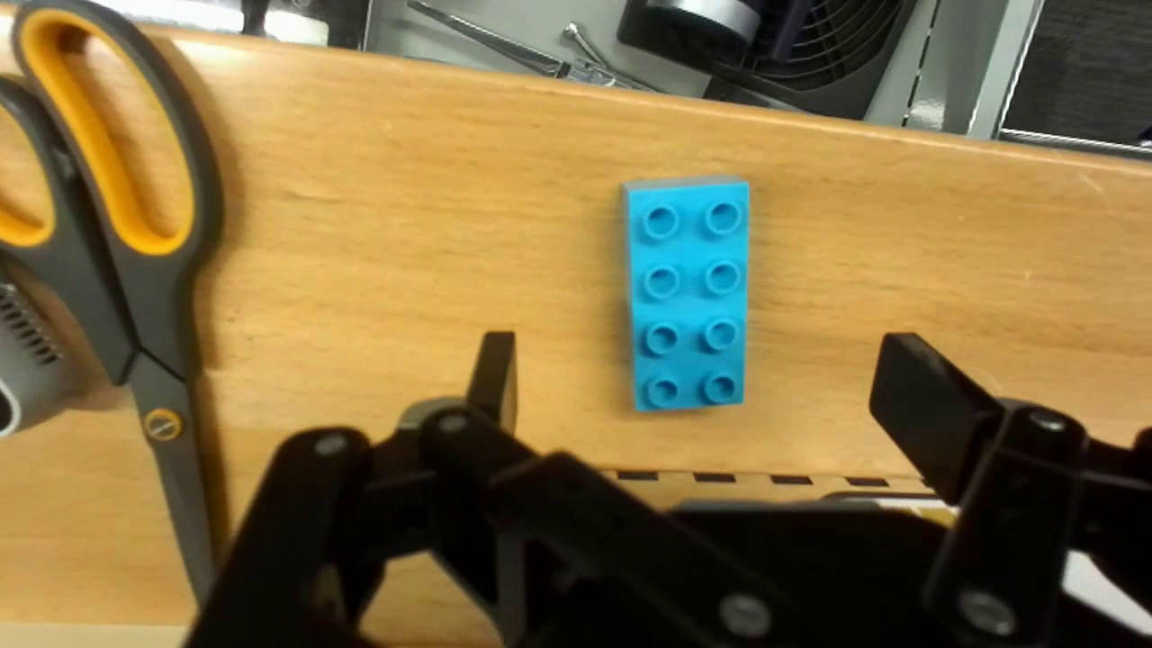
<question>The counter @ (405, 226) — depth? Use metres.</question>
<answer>approximately 0.22 m</answer>
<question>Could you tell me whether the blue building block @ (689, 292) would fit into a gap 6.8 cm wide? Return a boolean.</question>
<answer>true</answer>
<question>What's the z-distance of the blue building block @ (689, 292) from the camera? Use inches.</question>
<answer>approximately 8 in</answer>
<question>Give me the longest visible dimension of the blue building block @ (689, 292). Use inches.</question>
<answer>approximately 3 in</answer>
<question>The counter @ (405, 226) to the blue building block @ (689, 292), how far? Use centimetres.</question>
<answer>approximately 9 cm</answer>
